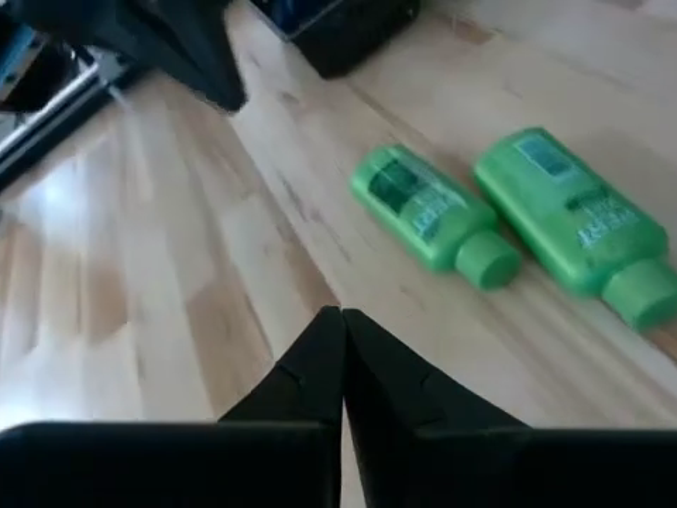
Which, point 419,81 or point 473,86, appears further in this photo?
point 419,81

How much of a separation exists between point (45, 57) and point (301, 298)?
16.9 cm

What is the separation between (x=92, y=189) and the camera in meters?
0.445

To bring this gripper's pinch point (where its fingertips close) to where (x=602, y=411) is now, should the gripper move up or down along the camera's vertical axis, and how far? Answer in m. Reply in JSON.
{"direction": "down", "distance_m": 0.034}

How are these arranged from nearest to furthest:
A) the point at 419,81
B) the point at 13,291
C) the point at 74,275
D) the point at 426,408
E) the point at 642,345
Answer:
the point at 426,408
the point at 642,345
the point at 419,81
the point at 74,275
the point at 13,291

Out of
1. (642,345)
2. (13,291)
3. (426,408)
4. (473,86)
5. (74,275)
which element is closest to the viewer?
(426,408)

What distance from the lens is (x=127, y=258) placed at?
34.6 cm

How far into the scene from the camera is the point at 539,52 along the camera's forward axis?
0.898 feet

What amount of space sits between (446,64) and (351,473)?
0.253 metres

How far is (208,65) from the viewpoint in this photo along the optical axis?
16.0 cm

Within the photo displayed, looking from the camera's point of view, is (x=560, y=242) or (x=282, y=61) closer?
(x=560, y=242)

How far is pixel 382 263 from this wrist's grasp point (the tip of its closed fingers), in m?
0.132

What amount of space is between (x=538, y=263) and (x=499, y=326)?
0.109 feet

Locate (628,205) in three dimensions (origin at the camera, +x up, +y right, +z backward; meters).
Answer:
(0.018, 0.106, -0.177)

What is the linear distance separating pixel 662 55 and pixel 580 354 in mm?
161

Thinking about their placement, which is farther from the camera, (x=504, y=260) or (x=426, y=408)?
(x=504, y=260)

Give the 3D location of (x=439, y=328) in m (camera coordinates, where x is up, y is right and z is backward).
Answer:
(-0.033, 0.044, -0.206)

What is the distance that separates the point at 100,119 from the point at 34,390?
36.2 cm

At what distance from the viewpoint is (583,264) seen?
171mm

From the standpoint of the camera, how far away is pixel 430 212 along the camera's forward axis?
0.210 m

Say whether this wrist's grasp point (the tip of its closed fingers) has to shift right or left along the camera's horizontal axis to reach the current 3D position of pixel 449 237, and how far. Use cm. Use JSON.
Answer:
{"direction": "right", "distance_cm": 4.6}

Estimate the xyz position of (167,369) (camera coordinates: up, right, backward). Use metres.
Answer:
(-0.068, -0.102, -0.263)

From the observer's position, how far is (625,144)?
0.715ft

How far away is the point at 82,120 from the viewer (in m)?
0.562

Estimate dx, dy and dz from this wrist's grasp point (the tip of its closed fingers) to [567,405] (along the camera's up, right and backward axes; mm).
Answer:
(-34, 81, -60)

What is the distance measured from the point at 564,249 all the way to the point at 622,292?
0.024 metres

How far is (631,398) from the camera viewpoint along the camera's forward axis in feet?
0.534
